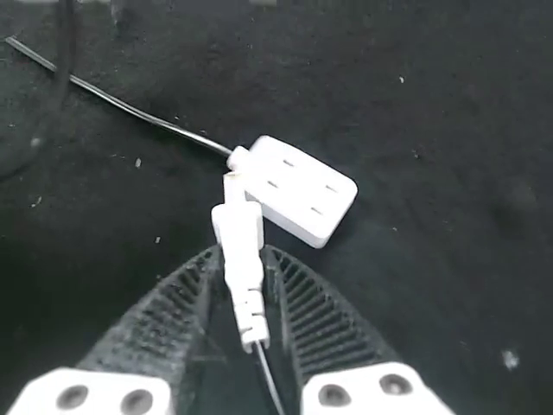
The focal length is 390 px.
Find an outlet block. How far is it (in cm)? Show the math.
Location: (298, 189)
Edge pixels: (232, 152), (341, 218)
Apparent size = sqrt((341 - 232)^2 + (218 - 152)^2) = 127 px
Real size: about 5.7 cm
Depth = focal length * real size / apparent size = 390 * 5.7 / 127 = 17.5 cm
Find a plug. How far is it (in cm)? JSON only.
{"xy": [235, 226], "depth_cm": 12.6}
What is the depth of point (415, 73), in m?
0.20
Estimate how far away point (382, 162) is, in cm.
18.8
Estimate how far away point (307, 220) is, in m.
0.16
